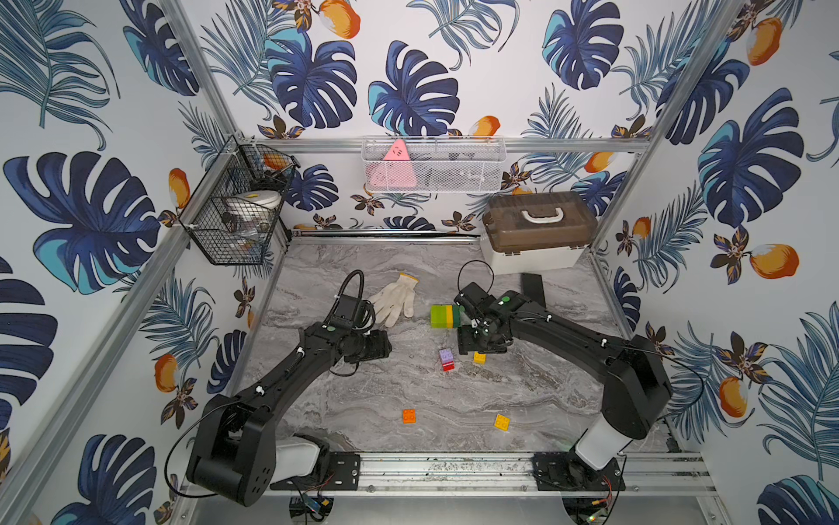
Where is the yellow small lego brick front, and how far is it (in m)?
(502, 422), 0.828 m
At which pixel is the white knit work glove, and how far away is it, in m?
(387, 304), 1.053 m
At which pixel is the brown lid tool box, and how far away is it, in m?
(518, 222), 1.014 m
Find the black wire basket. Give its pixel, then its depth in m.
(234, 209), 0.818 m
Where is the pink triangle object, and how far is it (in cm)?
(396, 169), 88.5 cm
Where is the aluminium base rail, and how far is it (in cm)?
(330, 475), 75.0 cm
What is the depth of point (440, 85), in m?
0.831
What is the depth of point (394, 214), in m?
1.236
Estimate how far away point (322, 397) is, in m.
0.873
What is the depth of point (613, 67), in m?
0.804
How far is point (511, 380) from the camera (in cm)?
90.3
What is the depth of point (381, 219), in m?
1.270
